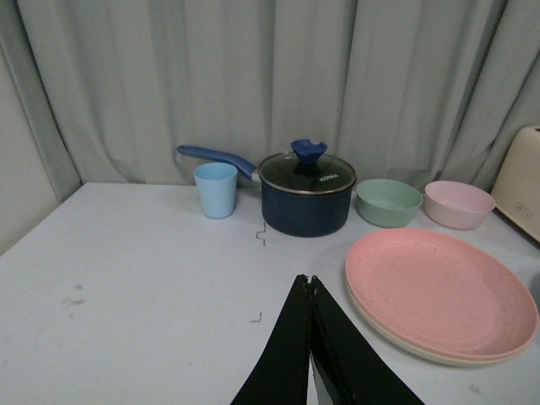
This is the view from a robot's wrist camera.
<question>In standard image pixel coordinates, would the check x(the light blue cup) < x(the cream toaster) pass?</question>
<answer>yes</answer>
<question>In this photo, which way should my eyes move to go from the cream toaster to the light blue cup, left or right?</question>
<answer>left</answer>
